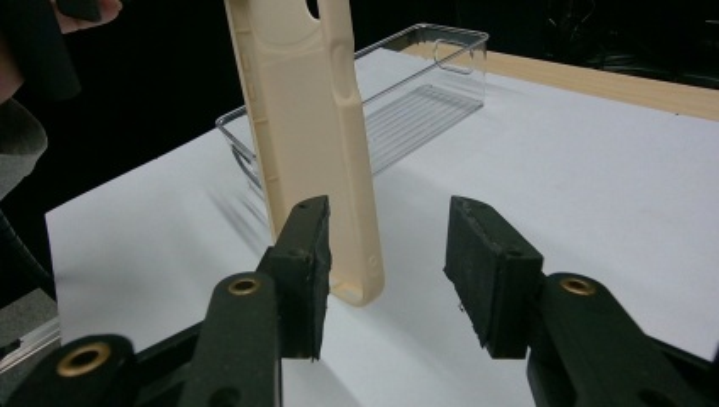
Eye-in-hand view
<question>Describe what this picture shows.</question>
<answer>Open black gripper jaws are in front of a cream-coloured, phone-case-like object and a clear plastic tray on a white surface, with dark surroundings behind.</answer>
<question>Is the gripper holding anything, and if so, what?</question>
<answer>Nothing, its jaws look open</answer>
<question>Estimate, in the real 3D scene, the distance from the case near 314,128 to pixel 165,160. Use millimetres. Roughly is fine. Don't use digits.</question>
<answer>Three hundred forty-three millimetres</answer>
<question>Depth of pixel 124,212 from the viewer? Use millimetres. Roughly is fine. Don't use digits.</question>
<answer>Three hundred seventy-seven millimetres</answer>
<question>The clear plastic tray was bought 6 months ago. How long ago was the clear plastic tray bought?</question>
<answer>It was bought 6 months ago.</answer>
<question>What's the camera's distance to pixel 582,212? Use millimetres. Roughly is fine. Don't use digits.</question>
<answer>Two hundred sixty-one millimetres</answer>
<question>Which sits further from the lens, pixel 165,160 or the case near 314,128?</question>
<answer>Pixel 165,160</answer>
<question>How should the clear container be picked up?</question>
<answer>Grip it gently by its rim or a side wall, without squeezing hard enough to crack the plastic.</answer>
